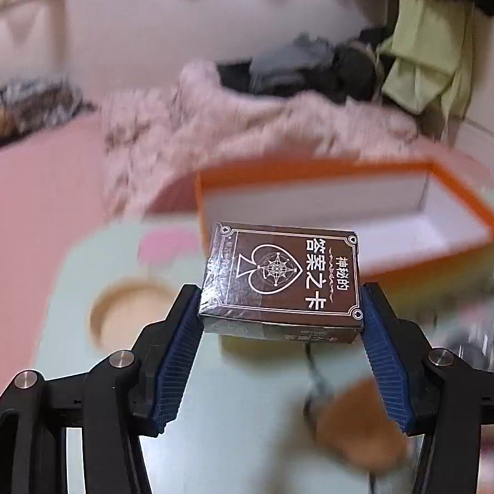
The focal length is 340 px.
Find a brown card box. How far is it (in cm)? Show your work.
Location: (273, 282)
Edges: (204, 277), (358, 288)
Span in the image = sqrt((358 - 204)^2 + (288 - 277)^2) = 154 px
True span: about 5.2 cm
Distance = focal length * true span / span in the image = 340 * 5.2 / 154 = 11.5 cm
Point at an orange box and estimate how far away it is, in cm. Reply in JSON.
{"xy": [430, 240], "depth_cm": 32.3}
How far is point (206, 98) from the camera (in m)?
0.79
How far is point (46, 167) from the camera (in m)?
0.83
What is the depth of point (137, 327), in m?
0.23
